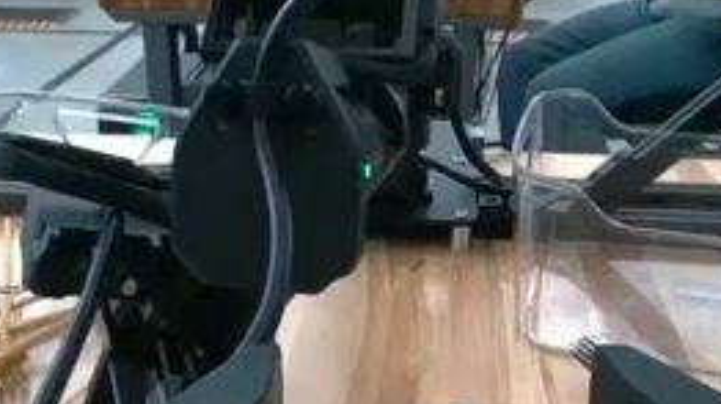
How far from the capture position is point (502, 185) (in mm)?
655

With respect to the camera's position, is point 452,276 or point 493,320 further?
point 452,276

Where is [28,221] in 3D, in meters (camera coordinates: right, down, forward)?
(-0.121, 0.007, 0.325)

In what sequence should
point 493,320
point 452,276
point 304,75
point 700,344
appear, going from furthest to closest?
point 452,276
point 493,320
point 700,344
point 304,75

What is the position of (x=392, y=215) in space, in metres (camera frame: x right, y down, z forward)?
(0.023, 0.010, 0.633)

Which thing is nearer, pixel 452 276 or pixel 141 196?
pixel 141 196

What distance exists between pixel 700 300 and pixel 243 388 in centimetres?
42.1

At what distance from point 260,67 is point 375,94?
0.071 m

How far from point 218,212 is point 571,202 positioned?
0.254 metres

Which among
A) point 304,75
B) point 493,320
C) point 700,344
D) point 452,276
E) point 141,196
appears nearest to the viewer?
point 304,75

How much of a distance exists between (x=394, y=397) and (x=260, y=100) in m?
0.242

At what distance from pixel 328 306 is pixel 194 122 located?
0.966ft

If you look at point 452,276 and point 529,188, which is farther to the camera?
point 452,276

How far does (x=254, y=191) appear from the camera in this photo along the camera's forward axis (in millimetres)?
264

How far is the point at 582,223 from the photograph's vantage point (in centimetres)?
47.1

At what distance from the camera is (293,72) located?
264 millimetres

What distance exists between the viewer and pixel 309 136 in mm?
262

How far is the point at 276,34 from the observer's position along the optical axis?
0.865 feet

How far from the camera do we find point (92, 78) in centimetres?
375.4

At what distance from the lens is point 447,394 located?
46.1 cm

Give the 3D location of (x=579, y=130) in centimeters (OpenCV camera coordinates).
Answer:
(15.4, -5.0, 63.0)

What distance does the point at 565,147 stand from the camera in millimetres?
619

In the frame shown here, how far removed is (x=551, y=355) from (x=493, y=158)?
0.864ft
